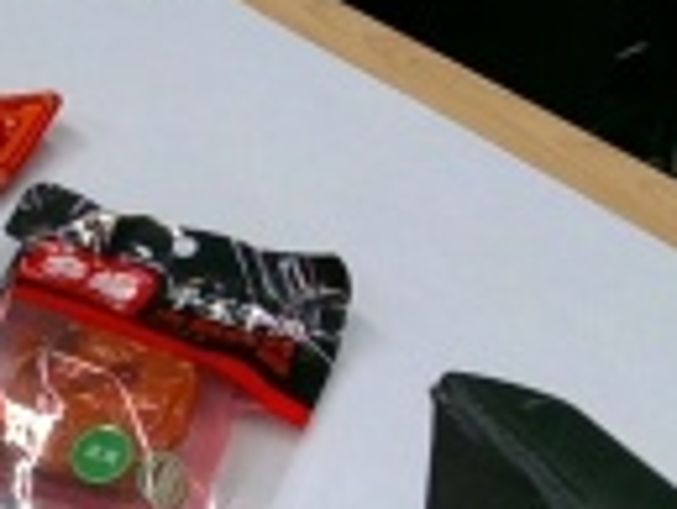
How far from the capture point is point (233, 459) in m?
0.323

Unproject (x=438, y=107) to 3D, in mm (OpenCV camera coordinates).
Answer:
(41, -65, 543)

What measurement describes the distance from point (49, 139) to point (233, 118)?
79mm

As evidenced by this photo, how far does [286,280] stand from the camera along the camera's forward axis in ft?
1.236

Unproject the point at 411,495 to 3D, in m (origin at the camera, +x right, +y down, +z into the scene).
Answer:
(0.020, 0.068, 0.327)

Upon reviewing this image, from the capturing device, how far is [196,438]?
31.6cm

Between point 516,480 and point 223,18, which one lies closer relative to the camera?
point 516,480

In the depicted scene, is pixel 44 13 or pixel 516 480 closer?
pixel 516 480

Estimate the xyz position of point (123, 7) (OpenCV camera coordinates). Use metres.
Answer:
(-0.106, -0.121, 0.564)

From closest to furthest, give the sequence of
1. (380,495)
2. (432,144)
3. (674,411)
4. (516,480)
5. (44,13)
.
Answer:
(516,480) < (380,495) < (674,411) < (432,144) < (44,13)

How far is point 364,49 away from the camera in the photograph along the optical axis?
1.916ft

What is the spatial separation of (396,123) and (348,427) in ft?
0.630

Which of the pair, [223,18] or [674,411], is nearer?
[674,411]

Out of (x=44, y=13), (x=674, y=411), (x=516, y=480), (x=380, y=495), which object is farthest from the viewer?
(x=44, y=13)

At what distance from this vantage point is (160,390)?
0.318 m

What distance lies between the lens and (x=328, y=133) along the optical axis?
1.603 feet

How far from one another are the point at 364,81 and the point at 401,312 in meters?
0.165

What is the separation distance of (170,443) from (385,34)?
0.351 metres

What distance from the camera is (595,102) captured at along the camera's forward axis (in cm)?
176.0

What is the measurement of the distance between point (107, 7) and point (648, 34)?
1384 mm

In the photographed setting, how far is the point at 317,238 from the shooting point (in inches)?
16.76

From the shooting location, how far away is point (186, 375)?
32.8cm

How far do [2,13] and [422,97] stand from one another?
20.0cm
